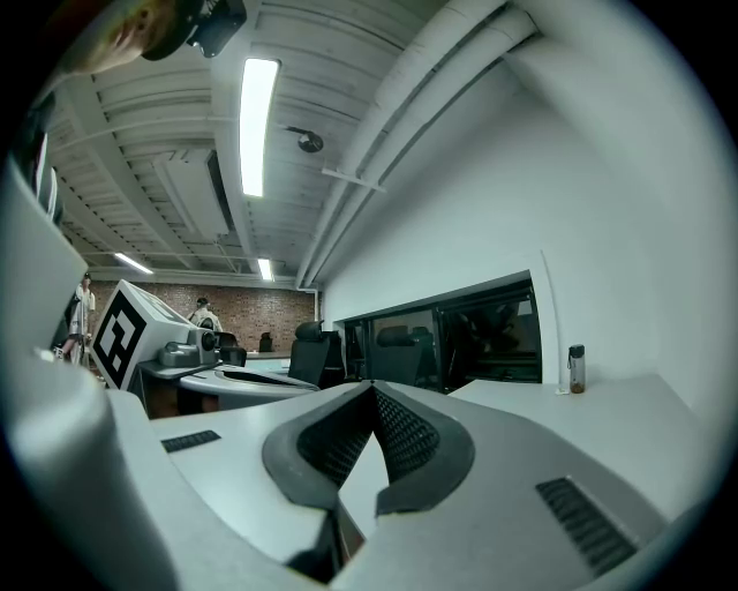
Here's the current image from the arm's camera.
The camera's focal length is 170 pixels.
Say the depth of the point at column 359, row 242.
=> ~2709mm.
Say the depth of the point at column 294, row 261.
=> ~3978mm.
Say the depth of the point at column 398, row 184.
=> ~1763mm.
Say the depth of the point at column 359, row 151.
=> ~1082mm.
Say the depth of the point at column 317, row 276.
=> ~4395mm.
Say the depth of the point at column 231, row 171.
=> ~1241mm.
